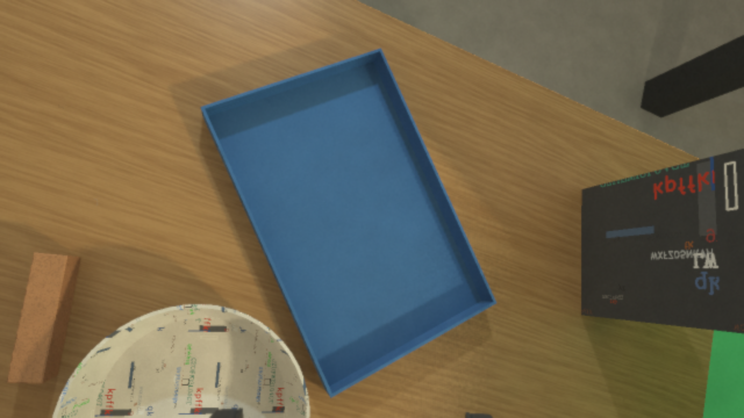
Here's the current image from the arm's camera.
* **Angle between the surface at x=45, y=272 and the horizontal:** 0°
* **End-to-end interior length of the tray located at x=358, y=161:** 21.6 cm
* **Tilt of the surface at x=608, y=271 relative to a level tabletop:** 90°
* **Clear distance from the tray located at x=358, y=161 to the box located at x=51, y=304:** 10.8 cm
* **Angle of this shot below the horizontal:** 72°
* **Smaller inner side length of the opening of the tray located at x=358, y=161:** 14.1 cm
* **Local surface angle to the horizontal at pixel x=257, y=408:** 0°
